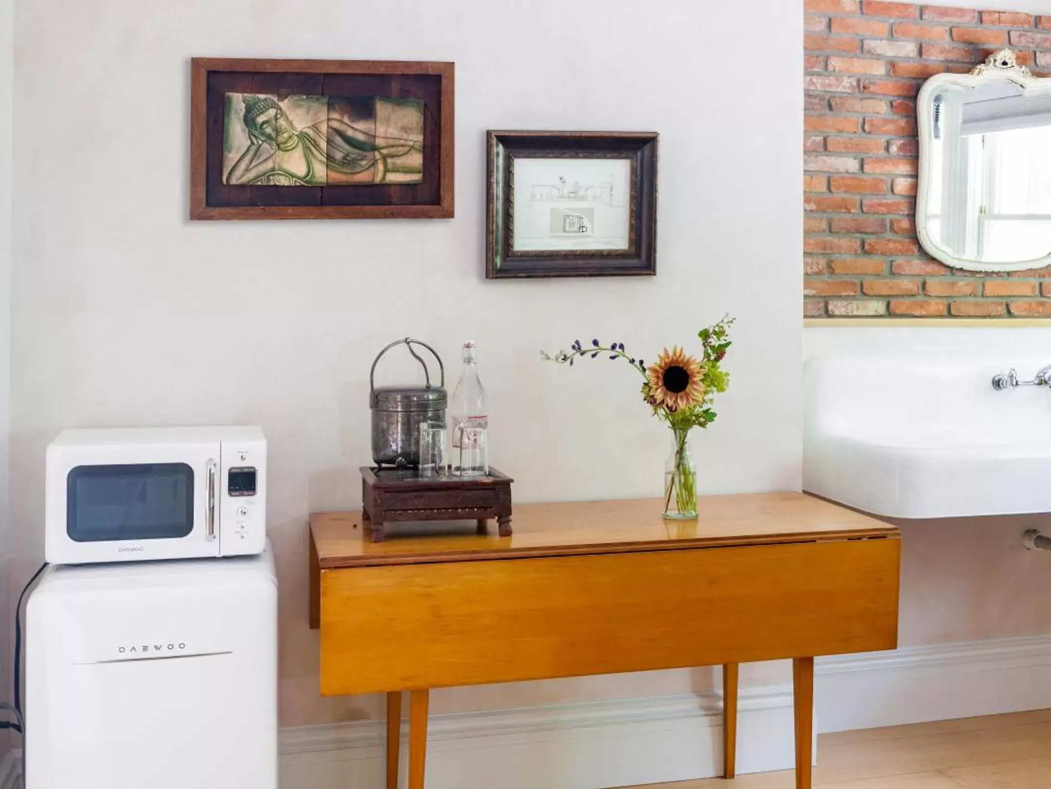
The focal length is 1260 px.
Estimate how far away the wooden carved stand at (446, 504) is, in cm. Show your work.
Edges: (362, 504), (512, 504)
Physical span ≈ 30.4 cm
Span in the image = 512 − 362 = 150 px
Distance from the camera = focal length × physical span / span in the image = 1260 × 30.4 / 150 = 255.4 cm
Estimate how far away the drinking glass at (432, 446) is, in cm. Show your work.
Edges: (432, 421), (432, 478)
Physical span ≈ 12.0 cm
Span in the image = 478 − 421 = 57 px
Distance from the camera = focal length × physical span / span in the image = 1260 × 12.0 / 57 = 265.3 cm
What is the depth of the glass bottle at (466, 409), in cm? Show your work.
Edges: (468, 341), (468, 477)
Physical span ≈ 29.1 cm
Span in the image = 477 − 341 = 136 px
Distance from the camera = focal length × physical span / span in the image = 1260 × 29.1 / 136 = 269.6 cm
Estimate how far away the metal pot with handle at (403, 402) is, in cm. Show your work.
Edges: (406, 337), (406, 468)
Physical span ≈ 28.1 cm
Span in the image = 468 − 337 = 131 px
Distance from the camera = focal length × physical span / span in the image = 1260 × 28.1 / 131 = 270.3 cm
